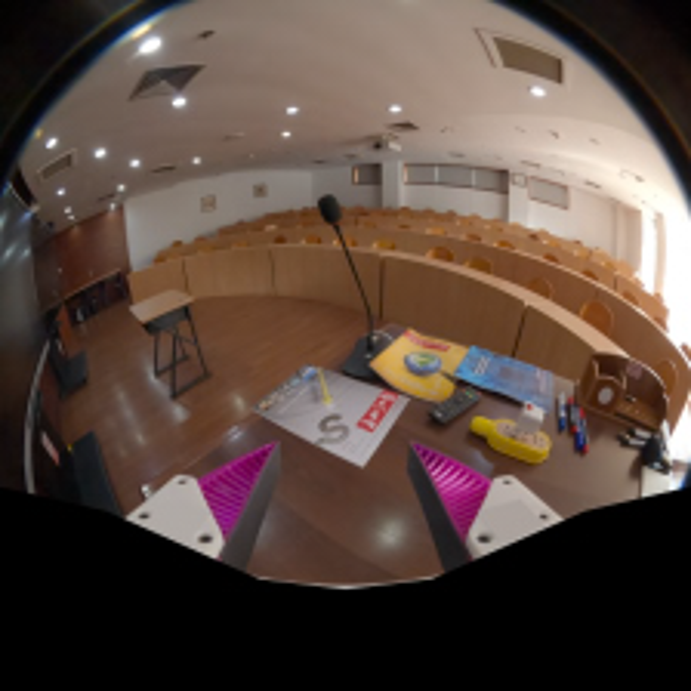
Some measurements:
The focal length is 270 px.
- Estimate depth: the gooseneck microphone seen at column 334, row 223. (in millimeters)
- Somewhere near 417 millimeters.
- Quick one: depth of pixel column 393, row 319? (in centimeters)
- I'd say 299.9 centimeters.
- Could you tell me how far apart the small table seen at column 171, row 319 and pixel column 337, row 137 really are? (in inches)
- roughly 137.5 inches
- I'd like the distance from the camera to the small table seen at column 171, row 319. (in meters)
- Looks like 1.816 meters.
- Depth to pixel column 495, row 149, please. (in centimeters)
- Roughly 305.1 centimeters.
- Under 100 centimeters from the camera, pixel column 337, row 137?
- No.
